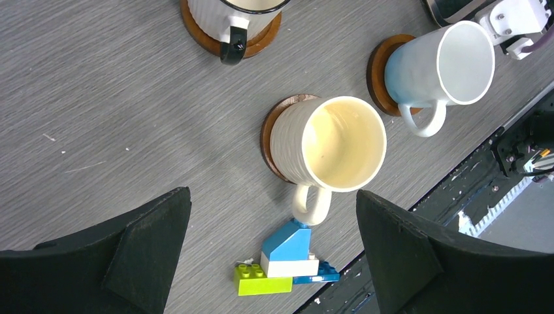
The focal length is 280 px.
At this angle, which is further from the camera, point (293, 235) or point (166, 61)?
point (293, 235)

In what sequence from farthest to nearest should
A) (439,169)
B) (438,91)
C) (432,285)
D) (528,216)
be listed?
1. (528,216)
2. (439,169)
3. (438,91)
4. (432,285)

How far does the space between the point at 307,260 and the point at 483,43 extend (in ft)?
1.037

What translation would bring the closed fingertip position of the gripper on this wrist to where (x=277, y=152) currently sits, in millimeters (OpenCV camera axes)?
(4, -25, 156)

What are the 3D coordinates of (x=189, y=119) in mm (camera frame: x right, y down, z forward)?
(-95, -43, 307)

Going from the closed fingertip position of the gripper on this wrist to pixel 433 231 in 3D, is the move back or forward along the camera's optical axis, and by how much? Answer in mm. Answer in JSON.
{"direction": "back", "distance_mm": 62}

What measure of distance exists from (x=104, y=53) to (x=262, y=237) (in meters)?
0.261

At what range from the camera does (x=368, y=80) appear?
0.373 metres

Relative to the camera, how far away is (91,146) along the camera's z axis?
0.278m

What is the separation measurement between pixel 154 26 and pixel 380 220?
289 millimetres

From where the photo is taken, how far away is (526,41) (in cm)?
32.1

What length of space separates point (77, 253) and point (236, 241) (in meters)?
0.282

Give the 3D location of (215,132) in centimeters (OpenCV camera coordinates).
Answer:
(-6.9, -3.0, 31.7)

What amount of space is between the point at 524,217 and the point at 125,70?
0.678m

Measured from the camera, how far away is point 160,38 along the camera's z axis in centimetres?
29.0

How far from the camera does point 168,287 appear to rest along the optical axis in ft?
0.397

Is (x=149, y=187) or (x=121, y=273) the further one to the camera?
(x=149, y=187)

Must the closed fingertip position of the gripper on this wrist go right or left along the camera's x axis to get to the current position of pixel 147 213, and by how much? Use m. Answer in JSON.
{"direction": "left", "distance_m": 0.045}

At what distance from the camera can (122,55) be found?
28.0 centimetres

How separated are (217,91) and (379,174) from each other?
0.803ft

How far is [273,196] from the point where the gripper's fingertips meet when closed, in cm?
20.0

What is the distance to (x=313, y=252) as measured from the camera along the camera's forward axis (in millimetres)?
373

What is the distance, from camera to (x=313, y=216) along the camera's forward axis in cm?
27.5

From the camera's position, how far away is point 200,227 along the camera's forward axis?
0.322m

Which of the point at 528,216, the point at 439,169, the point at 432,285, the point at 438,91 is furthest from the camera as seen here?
the point at 528,216

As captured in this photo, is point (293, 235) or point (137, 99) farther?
point (293, 235)

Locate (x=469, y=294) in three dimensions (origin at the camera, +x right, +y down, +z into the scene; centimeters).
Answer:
(4.3, 3.0, 6.2)
